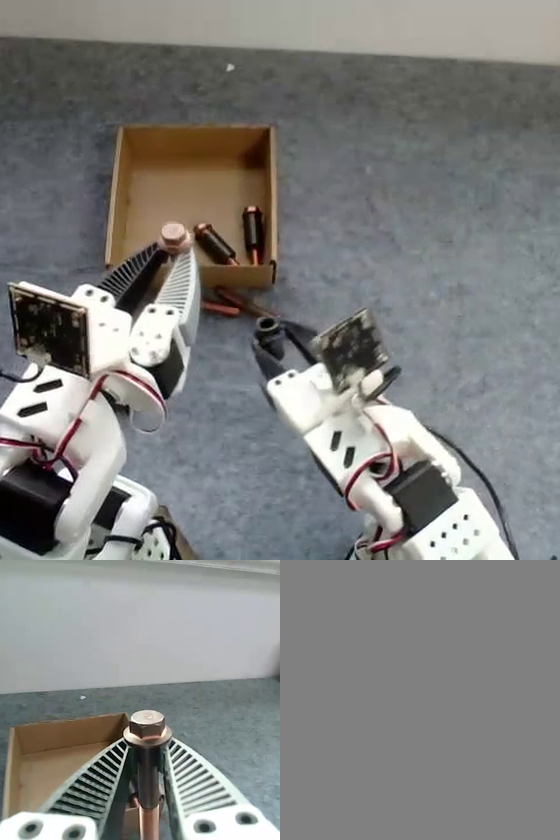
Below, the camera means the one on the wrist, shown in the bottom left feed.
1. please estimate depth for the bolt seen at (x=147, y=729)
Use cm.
11.0 cm or so.
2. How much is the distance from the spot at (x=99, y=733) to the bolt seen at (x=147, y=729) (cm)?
Just about 29.9 cm.
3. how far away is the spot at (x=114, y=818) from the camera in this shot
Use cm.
Looks like 8.7 cm.
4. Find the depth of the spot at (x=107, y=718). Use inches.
Around 15.4 in.
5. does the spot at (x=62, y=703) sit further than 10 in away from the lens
Yes.
